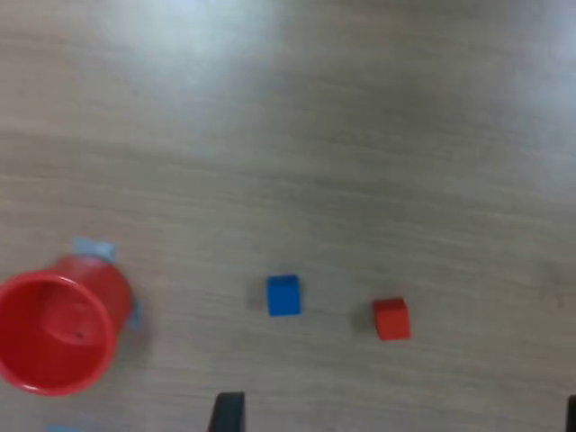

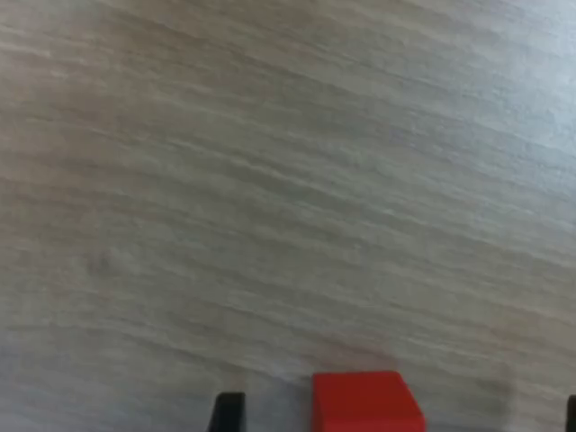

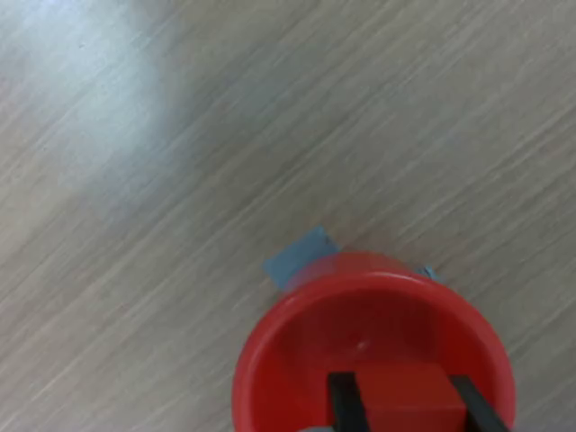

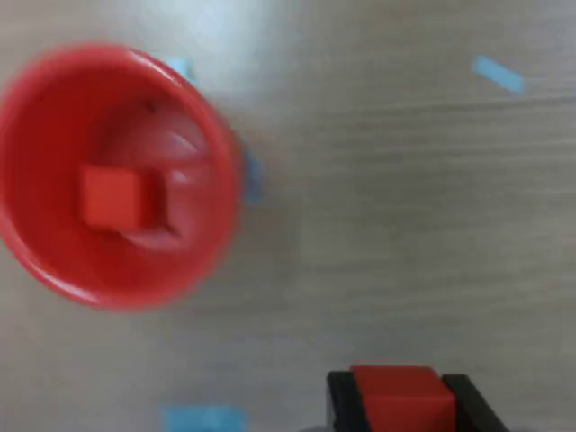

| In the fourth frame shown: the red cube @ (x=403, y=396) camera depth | 14.2 centimeters |
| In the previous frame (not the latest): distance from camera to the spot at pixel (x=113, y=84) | 24.7 centimeters |
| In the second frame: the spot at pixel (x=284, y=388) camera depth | 15.9 centimeters |
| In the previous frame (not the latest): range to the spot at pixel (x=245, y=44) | 24.3 centimeters |
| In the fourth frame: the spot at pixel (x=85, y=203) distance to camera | 25.1 centimeters |
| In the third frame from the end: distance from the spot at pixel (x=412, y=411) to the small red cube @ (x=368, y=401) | 1.2 centimeters |
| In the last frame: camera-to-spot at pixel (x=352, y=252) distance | 27.5 centimeters |
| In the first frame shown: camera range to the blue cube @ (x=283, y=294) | 43.5 centimeters |
